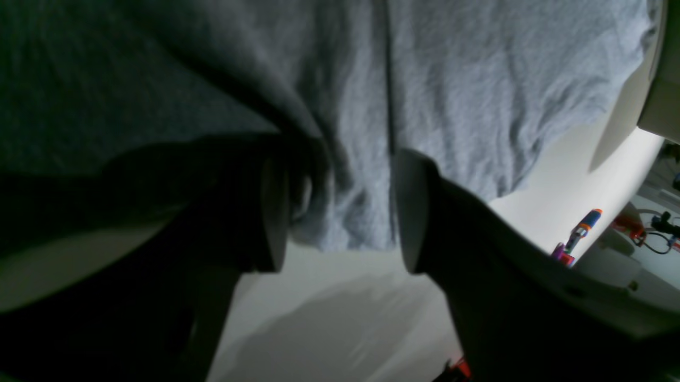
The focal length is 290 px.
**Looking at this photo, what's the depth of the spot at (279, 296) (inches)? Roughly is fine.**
6

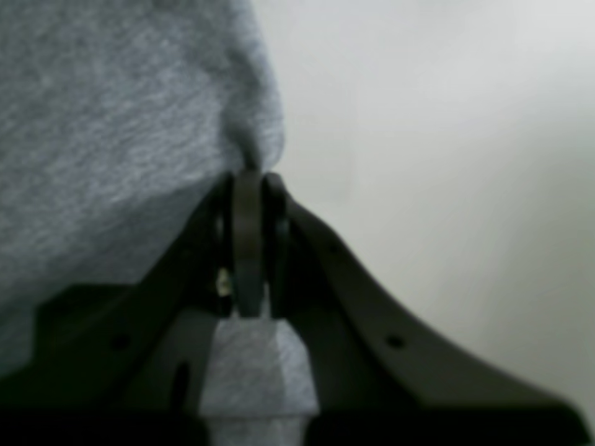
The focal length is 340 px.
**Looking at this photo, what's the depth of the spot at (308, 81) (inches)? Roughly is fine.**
4

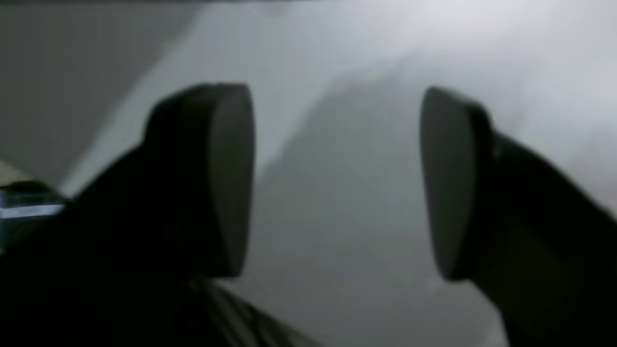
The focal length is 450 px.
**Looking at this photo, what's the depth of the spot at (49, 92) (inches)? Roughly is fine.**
7

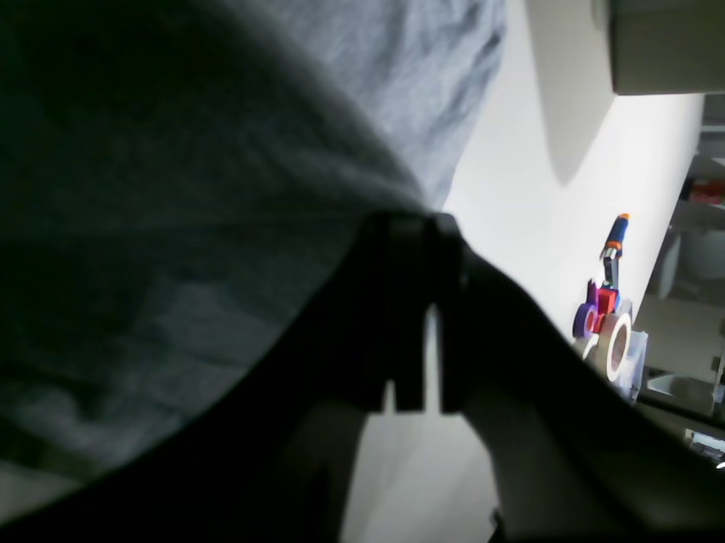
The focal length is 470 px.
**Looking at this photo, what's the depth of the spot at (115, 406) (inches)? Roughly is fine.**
7

